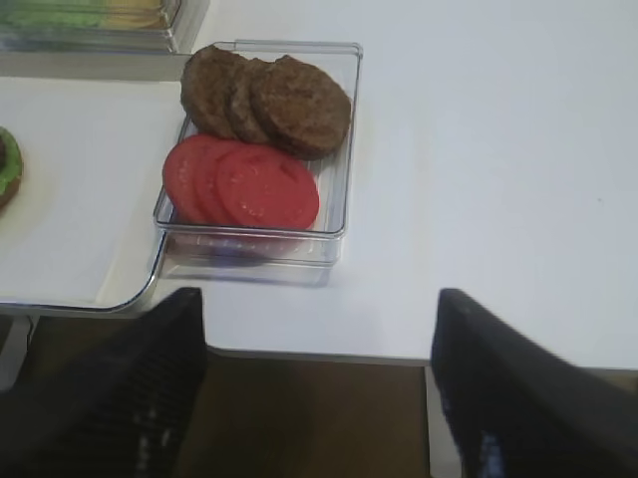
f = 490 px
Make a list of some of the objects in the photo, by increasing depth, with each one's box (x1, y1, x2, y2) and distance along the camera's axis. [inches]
red tomato slice: [192, 140, 245, 225]; 13.8 in
red tomato slice: [162, 134, 220, 224]; 13.8 in
clear plastic container: [155, 41, 363, 282]; 14.3 in
red tomato slice: [216, 145, 319, 229]; 14.4 in
brown burger patty: [226, 59, 270, 143]; 15.0 in
brown burger patty: [181, 46, 247, 138]; 15.3 in
brown burger patty: [251, 56, 351, 159]; 15.6 in
clear plastic container: [0, 0, 209, 53]; 17.2 in
white tray: [0, 53, 188, 312]; 17.4 in

